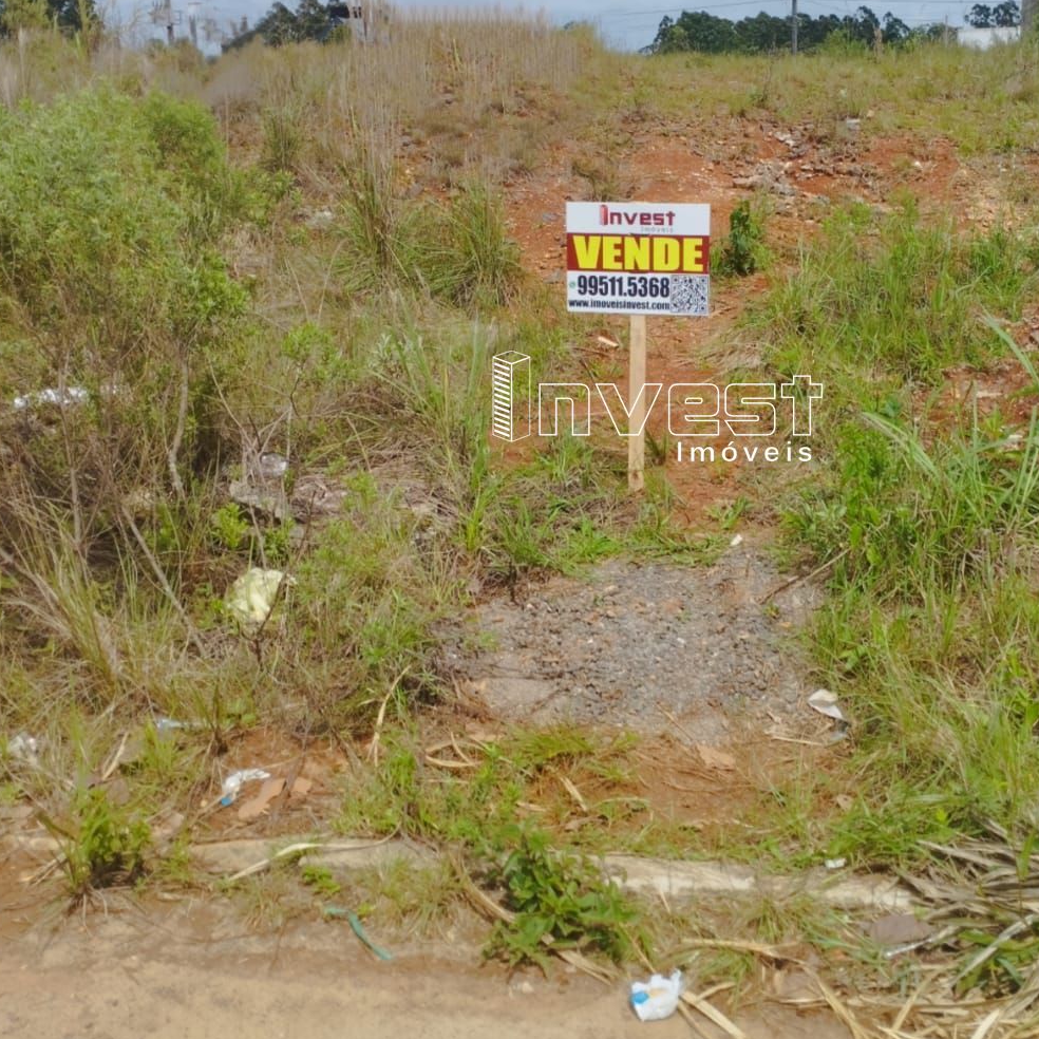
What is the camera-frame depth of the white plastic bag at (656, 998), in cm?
231.2
